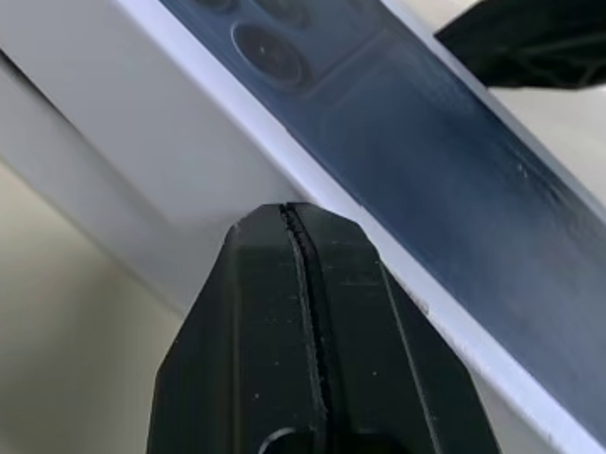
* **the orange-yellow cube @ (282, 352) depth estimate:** orange-yellow cube not visible
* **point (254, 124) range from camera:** 3.9 in
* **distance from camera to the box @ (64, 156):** 4.6 in
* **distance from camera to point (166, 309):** 5.0 in
